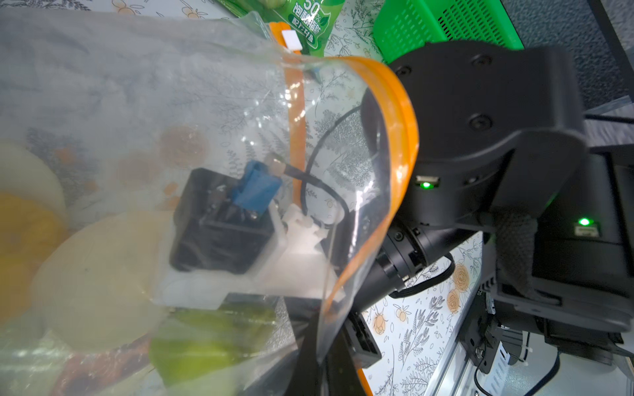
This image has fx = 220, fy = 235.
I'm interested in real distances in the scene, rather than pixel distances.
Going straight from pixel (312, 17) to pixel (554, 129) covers 9.6 inches.
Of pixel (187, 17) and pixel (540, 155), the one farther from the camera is pixel (187, 17).
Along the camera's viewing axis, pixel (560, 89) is 2.8 inches out.
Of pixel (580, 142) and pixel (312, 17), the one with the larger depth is pixel (312, 17).
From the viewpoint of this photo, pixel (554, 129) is 2.6 inches away.
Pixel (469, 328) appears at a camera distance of 12.9 inches.
